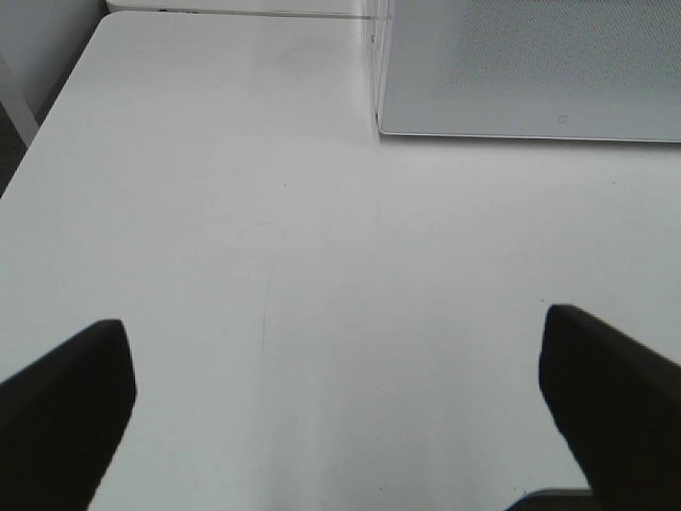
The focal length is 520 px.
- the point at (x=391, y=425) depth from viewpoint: 33.7 centimetres
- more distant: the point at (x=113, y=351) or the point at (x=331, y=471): The point at (x=331, y=471)
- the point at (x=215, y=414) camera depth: 33.9 centimetres
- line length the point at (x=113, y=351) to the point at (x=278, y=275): 30.1 centimetres
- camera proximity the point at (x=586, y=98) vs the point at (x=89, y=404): The point at (x=89, y=404)
